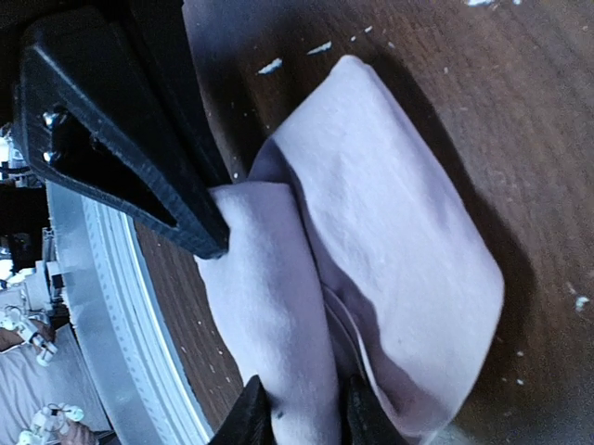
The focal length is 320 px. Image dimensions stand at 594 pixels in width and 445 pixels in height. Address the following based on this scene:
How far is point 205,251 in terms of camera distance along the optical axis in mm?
93

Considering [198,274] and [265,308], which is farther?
[198,274]

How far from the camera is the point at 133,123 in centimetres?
6.5

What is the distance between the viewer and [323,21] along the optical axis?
91 mm

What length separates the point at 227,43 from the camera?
12.2 cm

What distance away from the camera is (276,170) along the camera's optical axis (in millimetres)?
99

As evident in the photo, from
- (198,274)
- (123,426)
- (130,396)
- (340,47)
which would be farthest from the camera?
(123,426)

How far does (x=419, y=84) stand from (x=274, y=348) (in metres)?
0.081

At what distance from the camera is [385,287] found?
81 millimetres

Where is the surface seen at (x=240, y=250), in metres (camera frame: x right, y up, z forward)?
(-0.017, -0.008, 0.087)

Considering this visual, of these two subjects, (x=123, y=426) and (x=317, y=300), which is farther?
(x=123, y=426)

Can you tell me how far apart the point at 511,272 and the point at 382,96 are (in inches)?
2.20

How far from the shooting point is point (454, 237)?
0.227 feet

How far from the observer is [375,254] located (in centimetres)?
8.2

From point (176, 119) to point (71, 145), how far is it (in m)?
0.041

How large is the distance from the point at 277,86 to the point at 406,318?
0.088 meters

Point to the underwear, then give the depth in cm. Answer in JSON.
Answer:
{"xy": [399, 232], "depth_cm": 7.8}

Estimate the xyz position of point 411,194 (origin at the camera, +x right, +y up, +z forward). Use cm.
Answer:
(2.7, 0.7, 7.5)
